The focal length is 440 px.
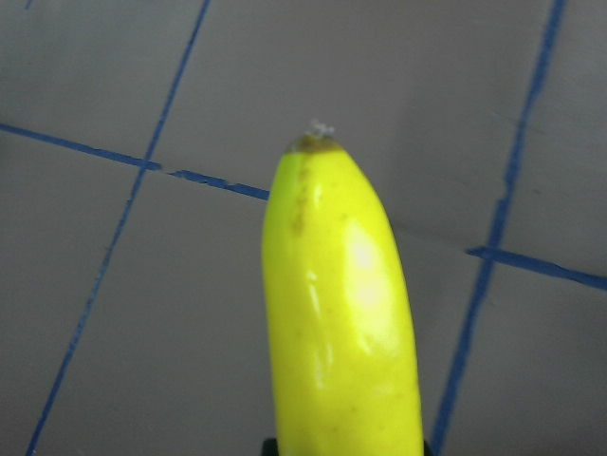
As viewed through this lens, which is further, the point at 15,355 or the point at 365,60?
the point at 15,355

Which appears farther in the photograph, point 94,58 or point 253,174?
point 94,58

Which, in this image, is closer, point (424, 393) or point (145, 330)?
point (424, 393)

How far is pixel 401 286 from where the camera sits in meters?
0.12

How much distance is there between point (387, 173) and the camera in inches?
15.83

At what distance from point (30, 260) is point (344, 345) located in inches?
23.34

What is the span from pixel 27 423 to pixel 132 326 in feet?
0.59

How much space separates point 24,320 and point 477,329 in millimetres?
529

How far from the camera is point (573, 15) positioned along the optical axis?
1.215ft

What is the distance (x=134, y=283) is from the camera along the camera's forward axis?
0.49 metres

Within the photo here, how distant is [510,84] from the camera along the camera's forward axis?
0.38 m

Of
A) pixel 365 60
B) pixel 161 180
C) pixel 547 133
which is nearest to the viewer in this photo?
pixel 547 133

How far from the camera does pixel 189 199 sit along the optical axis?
0.49m

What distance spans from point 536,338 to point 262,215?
0.865ft

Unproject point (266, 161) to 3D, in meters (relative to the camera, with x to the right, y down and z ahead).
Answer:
(-0.040, -0.069, 0.460)

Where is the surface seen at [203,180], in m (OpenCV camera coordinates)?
(-0.112, -0.051, 0.487)

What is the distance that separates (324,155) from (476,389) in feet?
0.92

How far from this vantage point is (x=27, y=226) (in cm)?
59.1

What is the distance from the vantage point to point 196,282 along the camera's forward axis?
0.46m

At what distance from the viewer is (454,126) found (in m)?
0.39

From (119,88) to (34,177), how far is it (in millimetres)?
176

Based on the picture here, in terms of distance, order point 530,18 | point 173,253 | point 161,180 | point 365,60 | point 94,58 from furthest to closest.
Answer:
1. point 94,58
2. point 161,180
3. point 173,253
4. point 365,60
5. point 530,18

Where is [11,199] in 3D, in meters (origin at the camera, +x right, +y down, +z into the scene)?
(-0.415, -0.038, 0.619)
